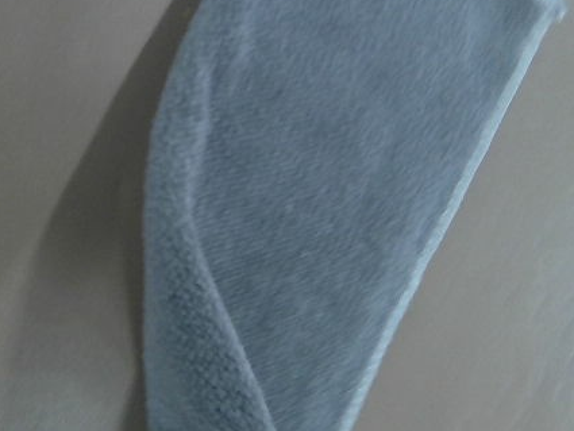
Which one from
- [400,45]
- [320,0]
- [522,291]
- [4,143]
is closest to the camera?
[4,143]

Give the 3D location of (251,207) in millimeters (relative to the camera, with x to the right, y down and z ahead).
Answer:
(-12, -3, 208)

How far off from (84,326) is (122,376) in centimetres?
2.0

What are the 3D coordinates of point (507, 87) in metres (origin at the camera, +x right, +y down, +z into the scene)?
(0.089, -0.052, 0.263)

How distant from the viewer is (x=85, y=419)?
18.3 cm

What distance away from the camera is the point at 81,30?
17.2 cm

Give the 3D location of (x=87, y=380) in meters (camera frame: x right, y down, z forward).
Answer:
(-0.059, 0.049, 0.181)

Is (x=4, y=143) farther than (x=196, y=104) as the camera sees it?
No

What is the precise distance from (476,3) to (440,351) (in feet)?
0.459

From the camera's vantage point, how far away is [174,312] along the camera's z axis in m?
0.187

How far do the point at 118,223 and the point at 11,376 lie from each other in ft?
0.171

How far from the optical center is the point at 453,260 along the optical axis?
0.844 feet

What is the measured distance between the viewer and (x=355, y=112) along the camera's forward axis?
0.226m

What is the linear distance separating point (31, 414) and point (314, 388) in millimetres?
97

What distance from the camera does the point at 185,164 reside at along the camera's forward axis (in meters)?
0.193

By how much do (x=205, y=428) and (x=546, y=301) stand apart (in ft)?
0.604

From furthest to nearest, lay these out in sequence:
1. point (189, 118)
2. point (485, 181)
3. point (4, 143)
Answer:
point (485, 181) > point (189, 118) > point (4, 143)

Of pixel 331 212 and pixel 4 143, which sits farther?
pixel 331 212

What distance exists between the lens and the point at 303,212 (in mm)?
219

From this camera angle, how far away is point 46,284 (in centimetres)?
17.4

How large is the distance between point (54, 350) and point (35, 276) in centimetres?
2.2

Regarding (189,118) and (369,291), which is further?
(369,291)

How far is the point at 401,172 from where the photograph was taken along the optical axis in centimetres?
24.1
